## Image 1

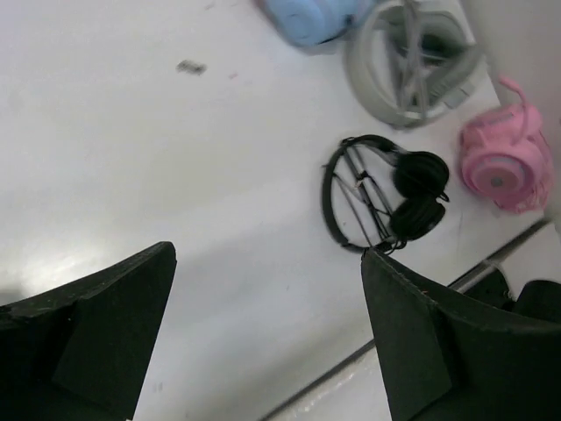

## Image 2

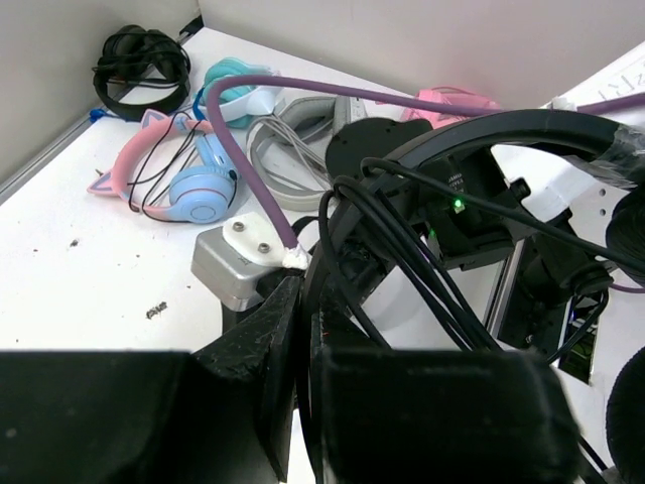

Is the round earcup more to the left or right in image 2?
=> left
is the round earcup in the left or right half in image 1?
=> right
